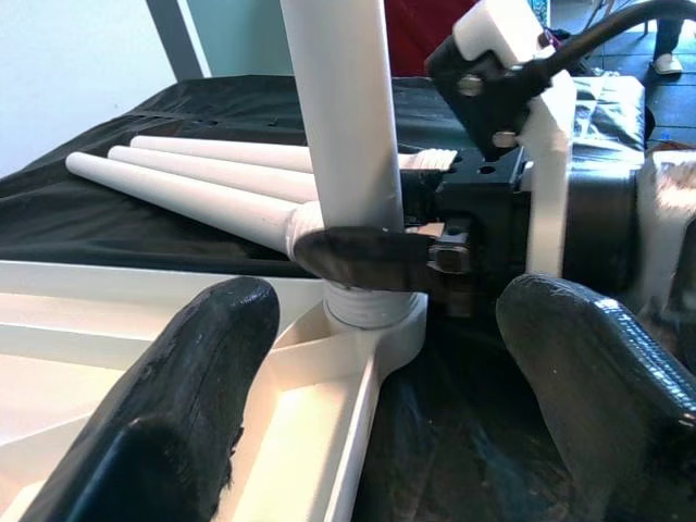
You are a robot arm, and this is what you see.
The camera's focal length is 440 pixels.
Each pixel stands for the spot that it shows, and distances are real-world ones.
The distance from the point at (x=454, y=386) to the point at (x=445, y=228) is 8.6 centimeters.
In camera coordinates, the point at (x=454, y=386) has a depth of 21.4 centimeters.
The estimated depth of the point at (x=445, y=228) from the camera is 17.1 centimeters.
The point at (x=524, y=328) and the point at (x=384, y=369) sit about 13.7 centimeters from each other.
Judging by eye, the point at (x=530, y=347) is 9.0 centimeters from the camera.
